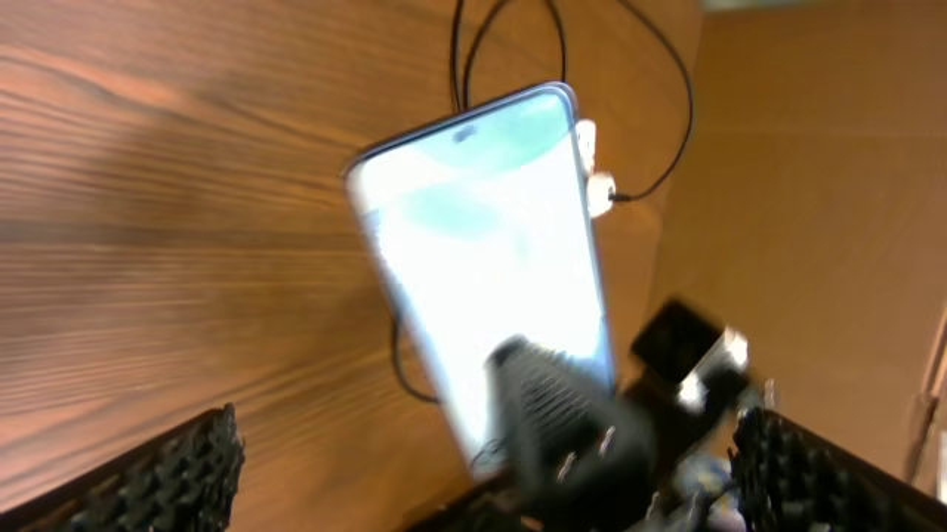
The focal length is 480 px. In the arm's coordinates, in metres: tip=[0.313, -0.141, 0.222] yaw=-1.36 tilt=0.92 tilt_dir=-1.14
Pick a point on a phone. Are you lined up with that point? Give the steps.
Phone: pixel (468, 189)
Where the gripper would land if lowered vertically: (100, 252)
Error right in the picture ~ 0.054 m
Error up in the picture ~ 0.041 m
Picture right, in the arm's axes = (cos(yaw), sin(yaw)) = (cos(-1.36), sin(-1.36)) = (0.209, -0.978)
Picture up, in the arm's axes = (-sin(yaw), cos(yaw)) = (0.978, 0.209)
Move = error right * picture right + error up * picture up = 0.054 * (0.209, -0.978) + 0.041 * (0.978, 0.209) = (0.051, -0.044) m
Goal = tip + move = (0.313, -0.141) + (0.051, -0.044) = (0.364, -0.185) m
Length of the move = sqrt(0.051**2 + (-0.044)**2) = 0.067 m
Lined up (within 0.02 m)? 0.067 >= 0.02, so no
